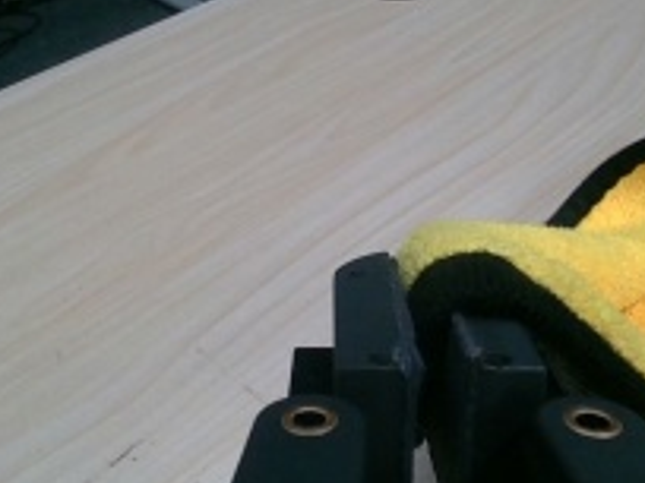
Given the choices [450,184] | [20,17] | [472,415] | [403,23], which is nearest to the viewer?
[472,415]

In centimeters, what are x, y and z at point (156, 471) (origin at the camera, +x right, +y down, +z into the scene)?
(-5.2, 7.3, 21.7)

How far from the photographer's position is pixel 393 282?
0.102 metres

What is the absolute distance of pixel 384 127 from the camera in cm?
34.7

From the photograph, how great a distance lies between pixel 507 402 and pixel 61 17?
2291mm

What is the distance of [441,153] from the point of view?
327mm

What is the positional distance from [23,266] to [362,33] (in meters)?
0.243

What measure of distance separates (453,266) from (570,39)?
34.5cm

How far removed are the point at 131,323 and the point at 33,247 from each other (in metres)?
0.070

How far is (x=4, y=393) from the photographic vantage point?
0.244 meters

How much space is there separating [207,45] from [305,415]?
0.384 meters

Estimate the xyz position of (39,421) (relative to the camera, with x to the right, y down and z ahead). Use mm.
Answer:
(-96, 61, 234)

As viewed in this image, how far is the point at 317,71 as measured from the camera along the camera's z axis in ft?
1.292

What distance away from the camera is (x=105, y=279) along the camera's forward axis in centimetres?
28.3

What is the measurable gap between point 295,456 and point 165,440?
17.2cm

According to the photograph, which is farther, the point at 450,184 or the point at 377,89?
the point at 377,89

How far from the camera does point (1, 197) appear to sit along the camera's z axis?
330 millimetres

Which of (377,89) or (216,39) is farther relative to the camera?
(216,39)

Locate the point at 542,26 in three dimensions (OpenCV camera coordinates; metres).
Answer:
(0.132, -0.129, 0.412)

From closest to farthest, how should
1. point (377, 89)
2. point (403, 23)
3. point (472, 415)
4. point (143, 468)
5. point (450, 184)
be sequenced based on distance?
point (472, 415) < point (143, 468) < point (450, 184) < point (377, 89) < point (403, 23)

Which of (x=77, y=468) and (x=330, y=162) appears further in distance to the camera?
(x=330, y=162)

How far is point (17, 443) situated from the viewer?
0.750 feet

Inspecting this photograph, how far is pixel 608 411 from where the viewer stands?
0.237ft
